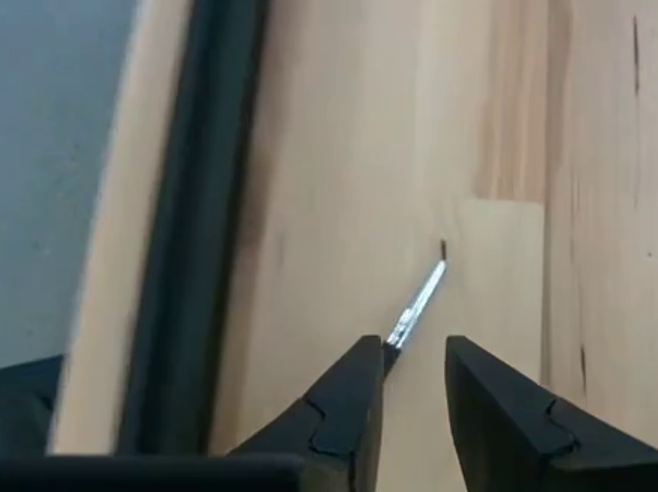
Q: In the picture, would the black frame rail at (196, 226) be moved right or left to get to the thin silvery brush at (414, 307)? Answer in JSON.
A: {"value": "right"}
Q: To put the black frame rail at (196, 226) at the thin silvery brush at (414, 307), which way in the frame must it move? Answer with up or down. Answer in JSON.
A: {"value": "down"}
